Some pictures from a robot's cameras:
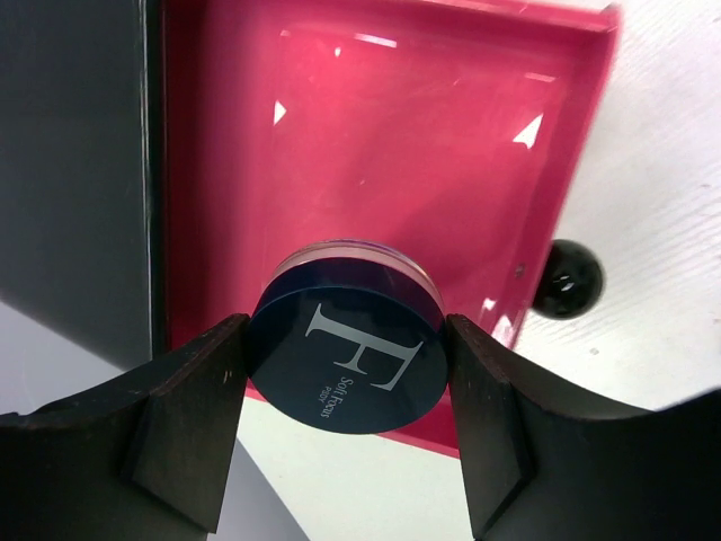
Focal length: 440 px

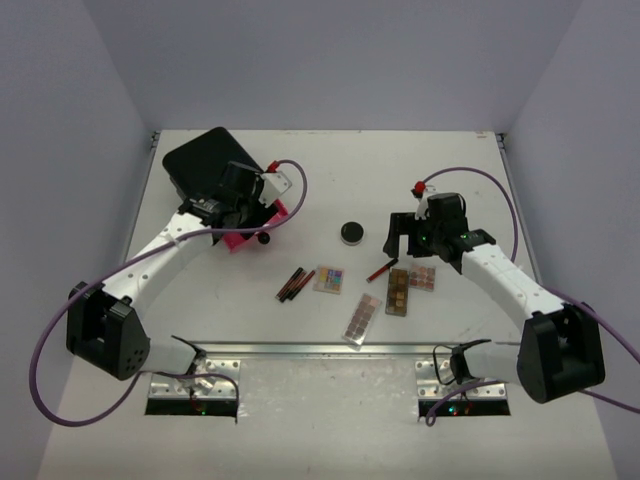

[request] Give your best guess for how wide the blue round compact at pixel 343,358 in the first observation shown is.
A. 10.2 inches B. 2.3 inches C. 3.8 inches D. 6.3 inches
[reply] B
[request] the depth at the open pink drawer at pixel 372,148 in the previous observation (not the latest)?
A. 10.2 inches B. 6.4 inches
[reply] A
